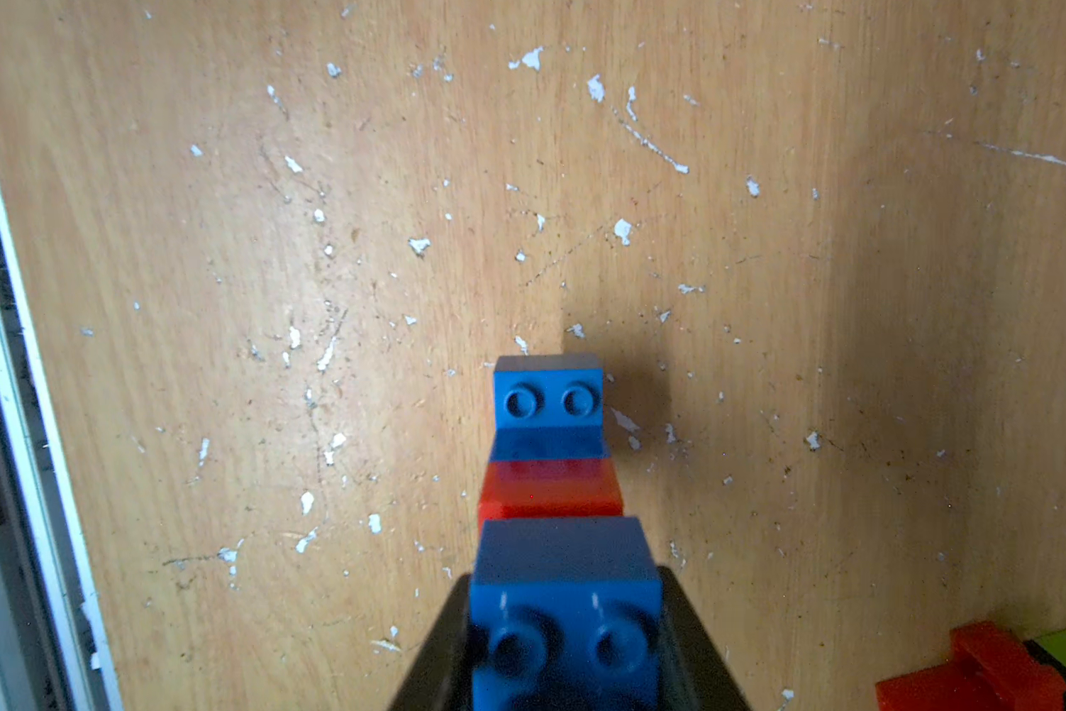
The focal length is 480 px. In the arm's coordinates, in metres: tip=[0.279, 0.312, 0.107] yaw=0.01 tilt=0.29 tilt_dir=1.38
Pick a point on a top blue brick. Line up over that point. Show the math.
Top blue brick: at (547, 390)
Where the gripper would land: (552, 598)
Offset right in the image ≈ 0.001 m
Offset up in the image ≈ 0.027 m
Image right, in the arm's axes = (cos(yaw), sin(yaw)) = (cos(0.01), sin(0.01)) = (1.000, 0.010)
Image up, in the arm's axes = (-sin(yaw), cos(yaw)) = (-0.010, 1.000)
Move = offset right · image right + offset up · image up = 0.001 · (1.000, 0.010) + 0.027 · (-0.010, 1.000) = (0.001, 0.027) m
Target = tip + move = (0.279, 0.312) + (0.001, 0.027) = (0.280, 0.339) m
Length of the move = √(0.001² + 0.027²) = 0.027 m
Lined up to begin with (within 0.02 m)? 0.027 ≥ 0.02, so no
